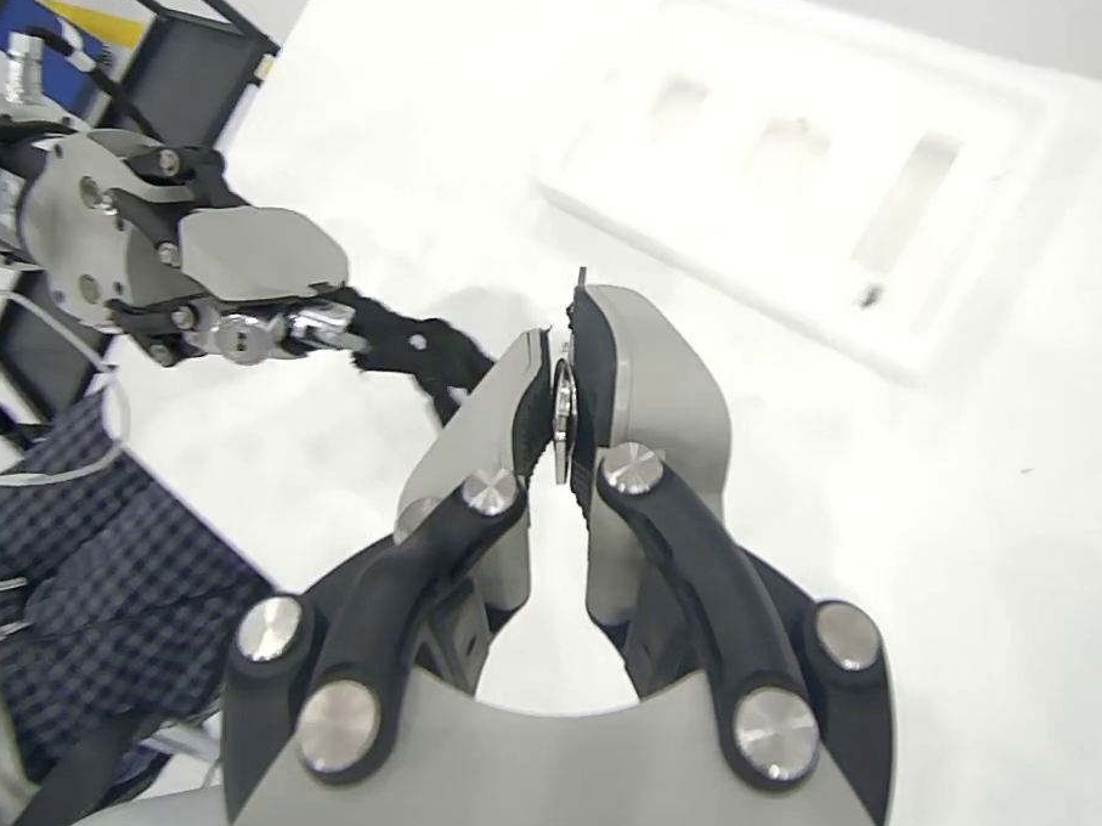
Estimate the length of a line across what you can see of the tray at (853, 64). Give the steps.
Real span ≈ 29.7 cm
Edges: (626, 49), (1000, 245)
Apparent span = √((1000 - 626)² + (245 - 49)²) = 422 px
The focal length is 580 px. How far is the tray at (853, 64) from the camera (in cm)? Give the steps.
Distance from the camera = focal length · real span / apparent span = 580 · 29.7 / 422 = 40.8 cm
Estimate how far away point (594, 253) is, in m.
0.46
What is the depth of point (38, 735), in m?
0.57
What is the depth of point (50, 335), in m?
1.01
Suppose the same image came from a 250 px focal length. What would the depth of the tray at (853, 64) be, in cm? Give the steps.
Distance from the camera = focal length · real span / apparent span = 250 · 29.7 / 422 = 17.6 cm
